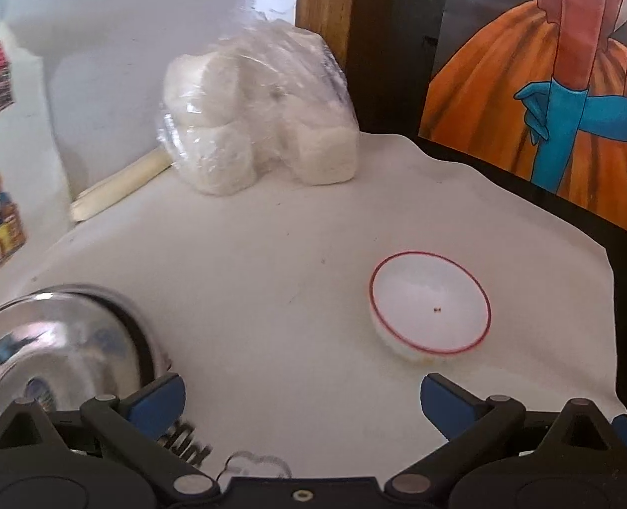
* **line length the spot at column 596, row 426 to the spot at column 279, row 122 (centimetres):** 34.2
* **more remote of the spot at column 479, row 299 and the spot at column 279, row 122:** spot at column 279, row 122
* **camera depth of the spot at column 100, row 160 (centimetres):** 33.1
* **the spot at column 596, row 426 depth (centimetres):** 6.7
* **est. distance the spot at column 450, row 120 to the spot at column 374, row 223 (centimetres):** 45.0
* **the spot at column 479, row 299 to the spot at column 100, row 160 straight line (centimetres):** 37.2
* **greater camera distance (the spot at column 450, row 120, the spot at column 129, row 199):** spot at column 450, row 120
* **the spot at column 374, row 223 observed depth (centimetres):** 35.6
